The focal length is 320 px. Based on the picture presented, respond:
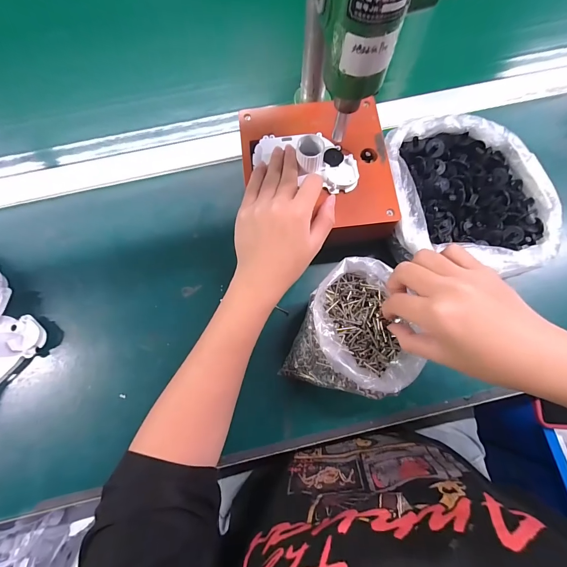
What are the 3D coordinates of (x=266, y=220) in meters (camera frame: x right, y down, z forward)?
(-0.015, -0.055, 0.275)

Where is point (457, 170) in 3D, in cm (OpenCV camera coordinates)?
(19.5, -12.6, 35.3)

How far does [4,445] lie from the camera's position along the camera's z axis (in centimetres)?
32.9

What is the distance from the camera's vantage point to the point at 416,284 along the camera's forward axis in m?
0.240

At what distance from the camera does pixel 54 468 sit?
320mm

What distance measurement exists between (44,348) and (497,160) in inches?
21.18

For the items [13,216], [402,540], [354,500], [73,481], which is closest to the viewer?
[402,540]

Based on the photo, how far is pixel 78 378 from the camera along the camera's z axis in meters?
0.341

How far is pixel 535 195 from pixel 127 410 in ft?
1.605

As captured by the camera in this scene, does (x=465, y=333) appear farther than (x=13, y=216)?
No

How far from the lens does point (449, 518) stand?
0.204 m

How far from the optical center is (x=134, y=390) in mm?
341

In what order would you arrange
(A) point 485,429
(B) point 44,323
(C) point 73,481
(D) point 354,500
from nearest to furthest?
(D) point 354,500
(C) point 73,481
(B) point 44,323
(A) point 485,429

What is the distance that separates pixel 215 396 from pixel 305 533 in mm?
121

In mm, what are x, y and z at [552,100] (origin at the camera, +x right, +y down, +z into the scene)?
(368, -250, 431)

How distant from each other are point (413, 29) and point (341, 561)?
1.149 metres

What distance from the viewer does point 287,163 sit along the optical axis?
0.314m

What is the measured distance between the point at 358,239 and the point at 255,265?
16.2 centimetres

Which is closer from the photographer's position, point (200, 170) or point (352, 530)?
point (352, 530)

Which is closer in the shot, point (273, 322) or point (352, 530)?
point (352, 530)

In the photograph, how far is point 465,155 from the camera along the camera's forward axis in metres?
0.349

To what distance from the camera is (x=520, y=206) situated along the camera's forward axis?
344 mm

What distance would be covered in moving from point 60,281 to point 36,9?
1423 mm
